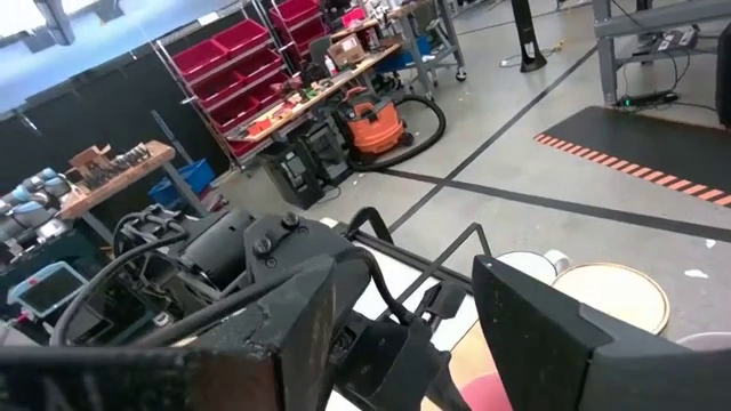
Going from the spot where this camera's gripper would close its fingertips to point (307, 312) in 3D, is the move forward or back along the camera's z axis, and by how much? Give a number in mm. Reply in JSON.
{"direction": "back", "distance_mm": 35}

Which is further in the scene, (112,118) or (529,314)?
(112,118)

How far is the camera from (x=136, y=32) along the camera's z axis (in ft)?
12.835

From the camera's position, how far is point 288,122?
306.6cm

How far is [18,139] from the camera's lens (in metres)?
3.550

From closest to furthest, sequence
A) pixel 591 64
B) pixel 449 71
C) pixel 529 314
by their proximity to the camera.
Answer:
pixel 529 314 < pixel 591 64 < pixel 449 71

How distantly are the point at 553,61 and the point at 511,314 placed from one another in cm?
410.6

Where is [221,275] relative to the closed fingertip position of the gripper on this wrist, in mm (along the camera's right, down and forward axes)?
(-118, 31, 160)

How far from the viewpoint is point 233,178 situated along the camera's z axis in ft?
15.238

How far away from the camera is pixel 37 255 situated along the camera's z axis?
2.128m

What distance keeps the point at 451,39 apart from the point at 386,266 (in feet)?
12.383

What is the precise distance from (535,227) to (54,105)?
177.36 inches

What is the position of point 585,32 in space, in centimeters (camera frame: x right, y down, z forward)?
(224.8, -181.0, 376.9)

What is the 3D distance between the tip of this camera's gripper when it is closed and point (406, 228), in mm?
2250

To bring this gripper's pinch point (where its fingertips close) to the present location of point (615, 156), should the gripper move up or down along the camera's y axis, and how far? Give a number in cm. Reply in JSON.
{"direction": "up", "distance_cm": 30.3}

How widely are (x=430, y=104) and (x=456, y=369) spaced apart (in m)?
3.219

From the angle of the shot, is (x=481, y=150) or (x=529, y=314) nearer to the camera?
(x=529, y=314)

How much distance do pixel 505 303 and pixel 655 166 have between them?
228.9 cm

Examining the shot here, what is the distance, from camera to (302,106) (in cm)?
313.6

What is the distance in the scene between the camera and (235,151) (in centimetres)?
392.1

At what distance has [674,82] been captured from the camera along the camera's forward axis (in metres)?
2.273

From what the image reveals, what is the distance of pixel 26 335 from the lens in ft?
7.045

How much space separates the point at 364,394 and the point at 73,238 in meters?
2.693

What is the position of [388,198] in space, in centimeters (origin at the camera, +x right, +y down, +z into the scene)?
(15.8, -7.3, 272.7)

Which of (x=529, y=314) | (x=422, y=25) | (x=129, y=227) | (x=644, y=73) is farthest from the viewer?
(x=422, y=25)

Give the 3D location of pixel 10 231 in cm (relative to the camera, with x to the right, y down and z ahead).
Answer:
(-206.0, 13.4, 211.1)

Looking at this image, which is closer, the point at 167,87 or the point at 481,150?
the point at 481,150
